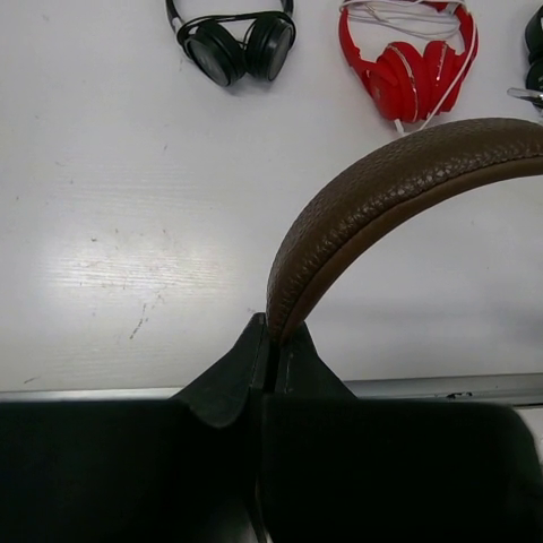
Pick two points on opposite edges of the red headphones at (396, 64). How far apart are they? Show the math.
Physical size ≈ 13.8 cm
Edge pixels: (351, 66), (470, 62)
Apparent size = √((470 − 351)² + (66 − 62)²) = 119 px
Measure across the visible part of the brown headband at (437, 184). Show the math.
Physical size ≈ 7.5 cm
Edge pixels: (270, 280), (539, 126)
Apparent size = √((539 − 270)² + (280 − 126)²) = 310 px
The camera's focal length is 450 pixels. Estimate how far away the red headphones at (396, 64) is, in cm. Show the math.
Depth = focal length × physical size ÷ apparent size = 450 × 13.8 ÷ 119 = 52.2 cm
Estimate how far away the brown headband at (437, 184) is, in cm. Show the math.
Depth = focal length × physical size ÷ apparent size = 450 × 7.5 ÷ 310 = 10.9 cm
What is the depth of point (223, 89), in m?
0.527
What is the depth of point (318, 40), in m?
0.556
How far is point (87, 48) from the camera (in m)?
0.500
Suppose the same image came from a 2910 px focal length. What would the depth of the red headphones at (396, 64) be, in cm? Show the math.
Depth = focal length × physical size ÷ apparent size = 2910 × 13.8 ÷ 119 = 337.5 cm
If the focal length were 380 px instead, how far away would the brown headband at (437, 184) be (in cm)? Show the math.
Depth = focal length × physical size ÷ apparent size = 380 × 7.5 ÷ 310 = 9.2 cm
